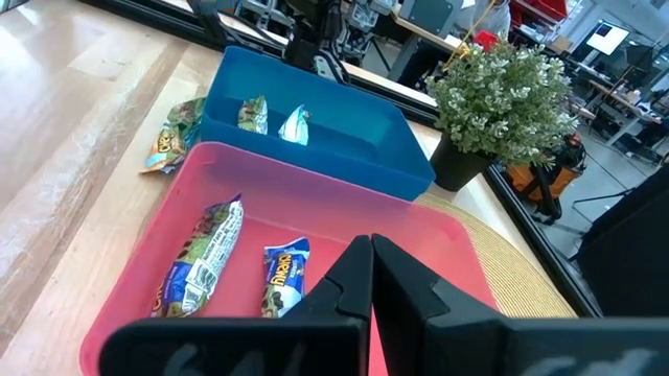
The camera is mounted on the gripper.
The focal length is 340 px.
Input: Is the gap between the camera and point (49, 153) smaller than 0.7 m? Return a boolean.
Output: True
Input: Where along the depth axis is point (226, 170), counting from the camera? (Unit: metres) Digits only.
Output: 0.283
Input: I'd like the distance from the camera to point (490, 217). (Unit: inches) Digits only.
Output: 20.3
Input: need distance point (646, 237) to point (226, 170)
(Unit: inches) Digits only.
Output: 99.6
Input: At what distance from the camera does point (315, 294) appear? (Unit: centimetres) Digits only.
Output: 6.7
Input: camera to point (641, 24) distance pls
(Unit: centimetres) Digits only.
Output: 392.1
